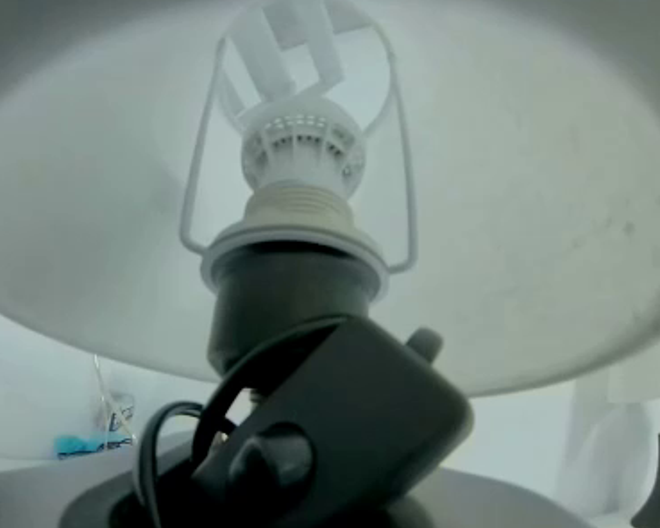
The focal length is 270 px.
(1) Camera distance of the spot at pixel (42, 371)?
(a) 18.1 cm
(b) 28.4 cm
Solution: b
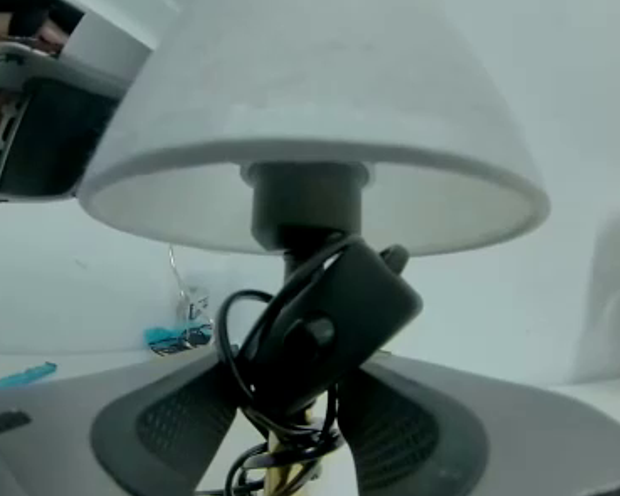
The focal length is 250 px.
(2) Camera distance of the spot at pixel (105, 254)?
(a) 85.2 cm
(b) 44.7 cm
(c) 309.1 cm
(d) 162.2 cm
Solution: b
